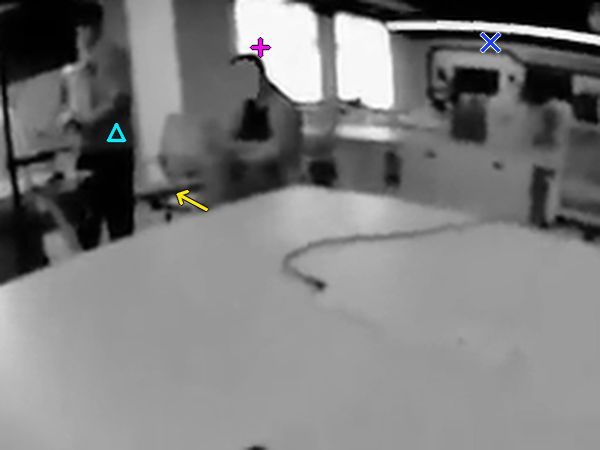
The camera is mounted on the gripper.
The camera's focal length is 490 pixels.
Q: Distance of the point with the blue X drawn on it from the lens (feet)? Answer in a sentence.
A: It's 16.5 ft away.
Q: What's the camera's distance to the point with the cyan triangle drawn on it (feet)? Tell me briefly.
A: Approximately 7.8 ft.
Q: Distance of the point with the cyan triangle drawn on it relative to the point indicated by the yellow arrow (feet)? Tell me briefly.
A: Roughly 2.0 ft.
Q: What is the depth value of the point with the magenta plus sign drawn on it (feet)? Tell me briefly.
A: About 15.3 ft.
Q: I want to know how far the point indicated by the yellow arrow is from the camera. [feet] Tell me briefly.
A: Around 9.4 ft.
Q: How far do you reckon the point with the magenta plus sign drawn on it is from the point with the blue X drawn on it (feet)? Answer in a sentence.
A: The distance is about 8.3 ft.
